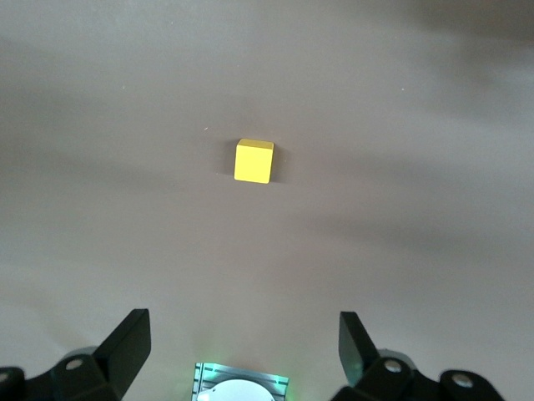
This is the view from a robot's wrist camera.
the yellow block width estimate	2.0 inches
